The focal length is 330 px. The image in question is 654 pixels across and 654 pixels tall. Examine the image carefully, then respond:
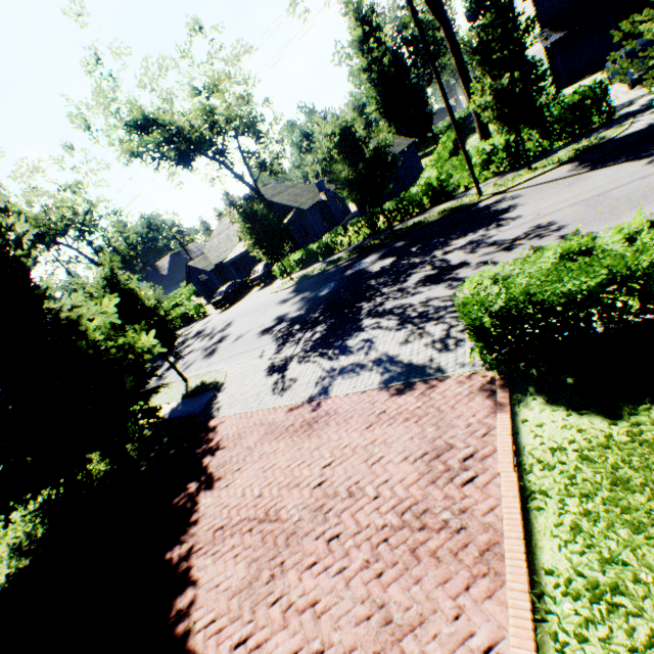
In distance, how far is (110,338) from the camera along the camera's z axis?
11688mm

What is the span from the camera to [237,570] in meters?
4.83

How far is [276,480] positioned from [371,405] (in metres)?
2.46

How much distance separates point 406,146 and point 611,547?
34.6 m

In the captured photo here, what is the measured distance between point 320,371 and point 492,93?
13.5 meters

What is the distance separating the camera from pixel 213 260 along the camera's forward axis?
42.1 metres

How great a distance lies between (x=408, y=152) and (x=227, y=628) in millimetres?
36484

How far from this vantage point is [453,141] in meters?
37.3

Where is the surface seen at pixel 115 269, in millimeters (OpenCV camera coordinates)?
(-8893, -2433, 13781)

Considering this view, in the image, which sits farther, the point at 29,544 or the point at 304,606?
the point at 29,544

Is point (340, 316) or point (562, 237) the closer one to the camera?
point (562, 237)

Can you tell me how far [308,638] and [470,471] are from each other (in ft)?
8.96

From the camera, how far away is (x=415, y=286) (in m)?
11.3

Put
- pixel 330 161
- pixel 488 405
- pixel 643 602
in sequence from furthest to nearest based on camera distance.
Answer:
1. pixel 330 161
2. pixel 488 405
3. pixel 643 602

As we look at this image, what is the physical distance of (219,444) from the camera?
902cm

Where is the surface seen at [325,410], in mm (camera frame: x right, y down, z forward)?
(-37, 2007, 7879)

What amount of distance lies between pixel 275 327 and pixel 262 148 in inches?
672

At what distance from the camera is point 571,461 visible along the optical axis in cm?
398

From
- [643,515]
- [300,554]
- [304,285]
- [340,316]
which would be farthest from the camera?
[304,285]

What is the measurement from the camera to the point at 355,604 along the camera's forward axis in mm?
3629

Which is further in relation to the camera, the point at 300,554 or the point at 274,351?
the point at 274,351

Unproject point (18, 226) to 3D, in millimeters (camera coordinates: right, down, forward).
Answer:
(-8759, -2862, 9297)

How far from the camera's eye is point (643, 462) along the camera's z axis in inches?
140
